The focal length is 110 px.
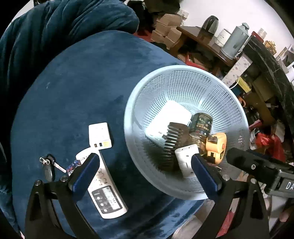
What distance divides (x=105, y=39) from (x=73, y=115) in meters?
0.347

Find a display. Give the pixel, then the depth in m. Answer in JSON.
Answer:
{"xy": [105, 195], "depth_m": 0.163}

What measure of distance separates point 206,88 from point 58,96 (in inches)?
15.34

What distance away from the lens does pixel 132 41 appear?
34.5 centimetres

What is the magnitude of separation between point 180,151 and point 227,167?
0.358 ft

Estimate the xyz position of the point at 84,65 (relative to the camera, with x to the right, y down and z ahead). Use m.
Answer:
(-0.197, -0.183, 0.288)

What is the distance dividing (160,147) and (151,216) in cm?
13.8

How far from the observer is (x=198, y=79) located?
0.741 ft

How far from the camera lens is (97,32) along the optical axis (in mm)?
368

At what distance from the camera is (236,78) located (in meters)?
0.561

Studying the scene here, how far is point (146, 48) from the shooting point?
1.078ft

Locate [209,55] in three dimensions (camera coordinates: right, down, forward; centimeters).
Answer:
(67.5, -71.7, 90.9)

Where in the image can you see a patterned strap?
(73, 166)

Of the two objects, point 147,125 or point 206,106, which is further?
point 206,106

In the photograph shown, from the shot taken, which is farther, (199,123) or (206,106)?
(206,106)

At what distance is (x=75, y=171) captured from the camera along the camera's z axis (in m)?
0.070

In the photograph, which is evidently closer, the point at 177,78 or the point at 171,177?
the point at 171,177

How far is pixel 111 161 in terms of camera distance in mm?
200

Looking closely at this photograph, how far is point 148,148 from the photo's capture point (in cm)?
19.4
